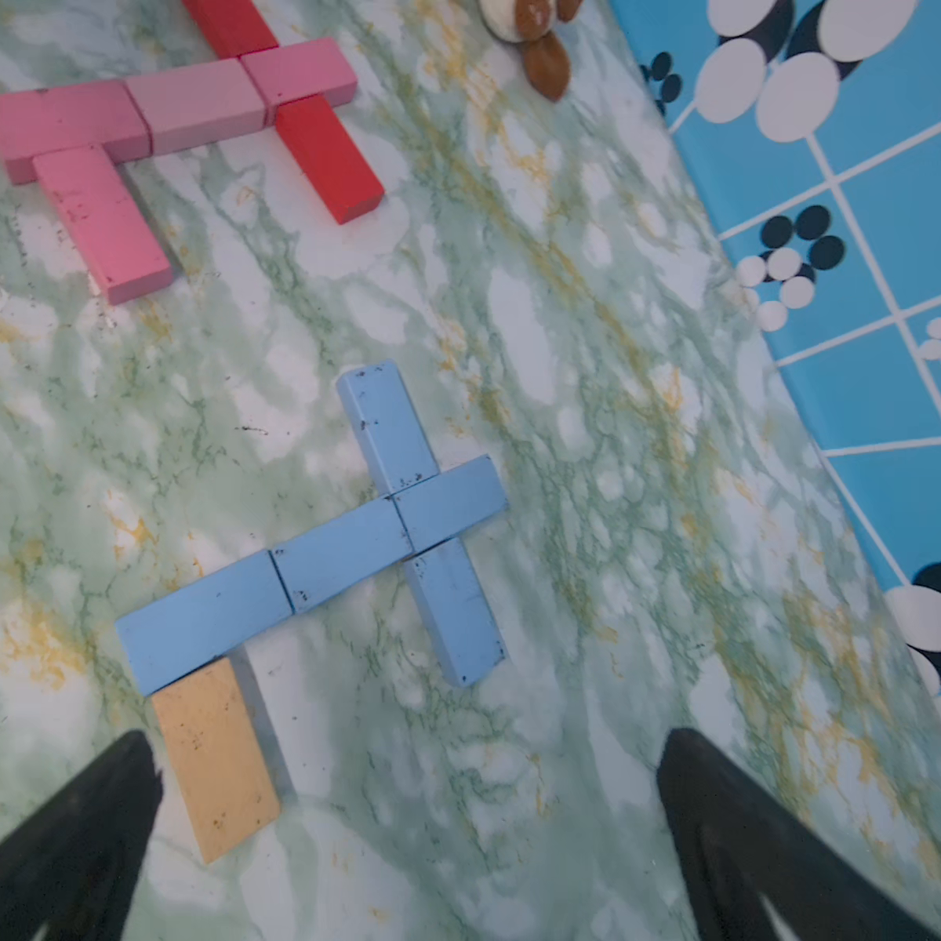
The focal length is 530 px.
Q: Can you confirm the jaws are lined up with the light blue block at (458, 498) to within 3 cm? Write 1 for yes and 0 for no.
A: 0
Q: Still short of the tan block at (228, 792) after the jaws advance 10 cm straight ahead? Write 1 for yes and 0 for no.
A: 0
Q: Please check if the fingers are aligned to the tan block at (228, 792) within 5 cm. Write 1 for yes and 0 for no.
A: 0
Q: How far does the hand have to reach forward to get level with the blue arm block at (375, 397)? Reply in plain English.
A: To be level with the blue arm block at (375, 397), the gripper must still advance 18.3 cm.
Q: My fingers vs the blue arm block at (375, 397): how far apart, left to right? Reply in plain English.
A: The left-right offset of the blue arm block at (375, 397) with respect to the end effector is 1.2 cm left.
